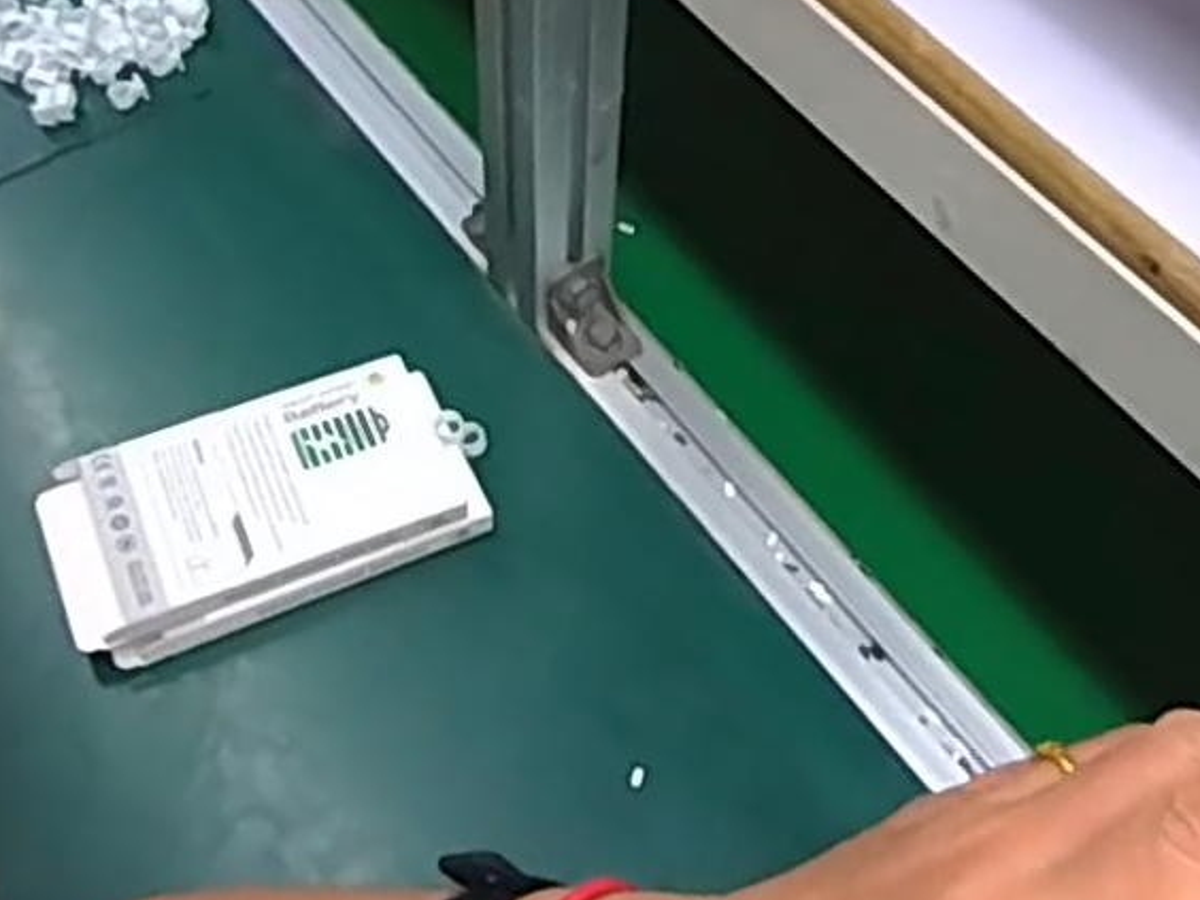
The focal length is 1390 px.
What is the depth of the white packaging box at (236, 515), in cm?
54.5
